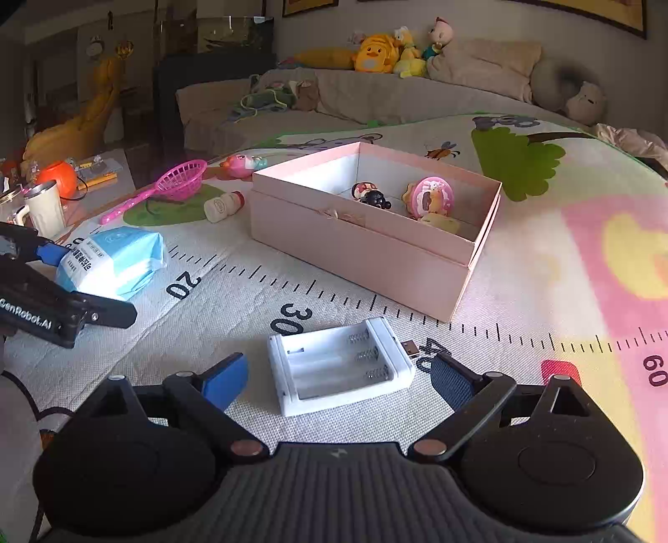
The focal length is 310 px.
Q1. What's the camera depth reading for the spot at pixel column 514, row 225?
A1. About 33.3 cm.

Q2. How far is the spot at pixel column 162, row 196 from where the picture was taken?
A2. That's 37.4 cm.

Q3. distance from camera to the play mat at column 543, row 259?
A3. I'd estimate 27.4 cm.

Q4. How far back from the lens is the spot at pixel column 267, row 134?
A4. Close to 114.5 cm.

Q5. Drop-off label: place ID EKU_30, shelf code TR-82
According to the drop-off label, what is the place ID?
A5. The place ID is EKU_30.

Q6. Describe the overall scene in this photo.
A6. A black gripper with two jaws reaches over a colourful printed mat, with a white battery holder between its fingers and an open pink box holding small toys just beyond. Other small items, including a pink slotted scoop and a blue and white packet, lie to the left, along with part of another robot arm. A sofa with cushions and plush toys is in the background.

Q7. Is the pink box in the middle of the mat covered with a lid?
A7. No, the pink box is open at the top.

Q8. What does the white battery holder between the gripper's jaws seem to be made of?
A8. It seems to be made of hard plastic.

